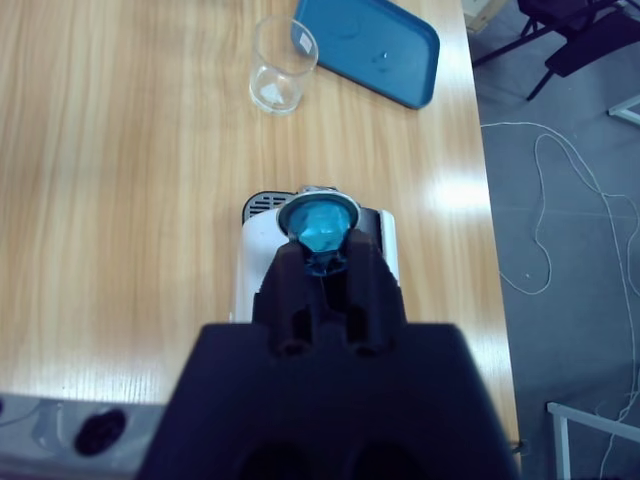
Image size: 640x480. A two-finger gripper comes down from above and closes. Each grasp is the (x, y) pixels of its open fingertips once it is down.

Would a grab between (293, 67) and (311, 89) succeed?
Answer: Yes

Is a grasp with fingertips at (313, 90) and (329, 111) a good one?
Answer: No

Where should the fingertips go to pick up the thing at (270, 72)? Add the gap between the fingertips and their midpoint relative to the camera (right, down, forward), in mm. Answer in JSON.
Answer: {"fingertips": [[246, 63], [315, 75]], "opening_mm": 82, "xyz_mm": [-54, -217, 349]}

